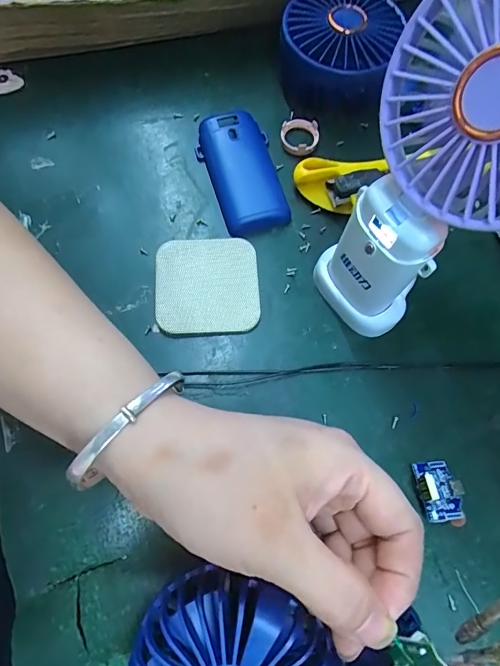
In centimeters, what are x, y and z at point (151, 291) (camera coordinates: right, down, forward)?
(-6.3, -2.7, 27.4)

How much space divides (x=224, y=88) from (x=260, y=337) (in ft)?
0.669

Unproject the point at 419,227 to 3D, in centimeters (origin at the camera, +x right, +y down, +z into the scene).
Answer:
(7.4, -4.6, 18.7)

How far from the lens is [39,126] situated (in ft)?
1.022

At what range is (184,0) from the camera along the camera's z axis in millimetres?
295

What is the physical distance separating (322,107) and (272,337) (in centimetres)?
17.6

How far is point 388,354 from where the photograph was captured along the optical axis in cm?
26.7

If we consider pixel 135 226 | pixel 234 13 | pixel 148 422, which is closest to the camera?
pixel 148 422

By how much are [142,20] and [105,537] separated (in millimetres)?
345

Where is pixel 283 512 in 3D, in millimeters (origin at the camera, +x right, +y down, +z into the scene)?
(12, 64, 151)

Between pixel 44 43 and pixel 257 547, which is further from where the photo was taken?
pixel 44 43

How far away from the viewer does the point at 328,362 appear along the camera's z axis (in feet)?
0.866

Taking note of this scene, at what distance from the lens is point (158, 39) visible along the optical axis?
33.3 cm

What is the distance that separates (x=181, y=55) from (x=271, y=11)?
0.076m

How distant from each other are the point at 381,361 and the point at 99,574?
7.76 inches

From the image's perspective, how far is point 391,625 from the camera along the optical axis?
0.159 meters

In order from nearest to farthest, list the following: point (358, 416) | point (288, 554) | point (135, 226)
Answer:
point (288, 554) < point (358, 416) < point (135, 226)

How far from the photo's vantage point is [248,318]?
0.884 ft

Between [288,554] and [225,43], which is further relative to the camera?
[225,43]

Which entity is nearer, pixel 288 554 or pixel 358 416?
pixel 288 554

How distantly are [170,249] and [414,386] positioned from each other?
6.96 inches

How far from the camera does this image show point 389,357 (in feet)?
0.874

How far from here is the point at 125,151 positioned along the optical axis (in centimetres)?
30.7
